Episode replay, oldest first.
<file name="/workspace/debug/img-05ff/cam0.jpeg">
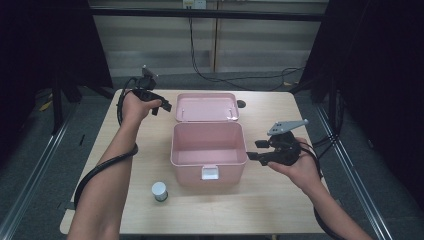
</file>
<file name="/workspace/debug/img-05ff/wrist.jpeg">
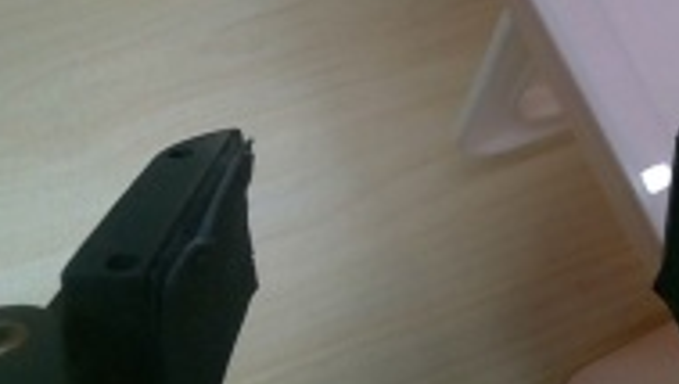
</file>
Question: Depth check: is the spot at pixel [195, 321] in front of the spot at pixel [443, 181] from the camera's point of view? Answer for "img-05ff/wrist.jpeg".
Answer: Yes.

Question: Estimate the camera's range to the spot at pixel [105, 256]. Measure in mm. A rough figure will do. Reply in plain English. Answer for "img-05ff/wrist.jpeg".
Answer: The distance from the camera to the spot at pixel [105, 256] is 72 millimeters.

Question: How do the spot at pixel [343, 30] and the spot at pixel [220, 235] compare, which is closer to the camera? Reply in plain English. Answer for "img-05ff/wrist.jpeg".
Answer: Between the spot at pixel [343, 30] and the spot at pixel [220, 235], the lens is nearest to the spot at pixel [220, 235].

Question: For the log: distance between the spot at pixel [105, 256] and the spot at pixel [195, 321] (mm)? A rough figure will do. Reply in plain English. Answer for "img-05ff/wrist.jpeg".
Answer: Between the spot at pixel [105, 256] and the spot at pixel [195, 321], the distance is 12 millimeters.

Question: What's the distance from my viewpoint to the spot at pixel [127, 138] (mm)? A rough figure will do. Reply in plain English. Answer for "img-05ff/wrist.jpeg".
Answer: In camera coordinates, the spot at pixel [127, 138] has a depth of 235 millimeters.

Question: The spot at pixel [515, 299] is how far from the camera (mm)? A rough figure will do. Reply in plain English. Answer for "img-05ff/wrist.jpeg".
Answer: The spot at pixel [515, 299] lies at roughly 247 millimeters from the camera.

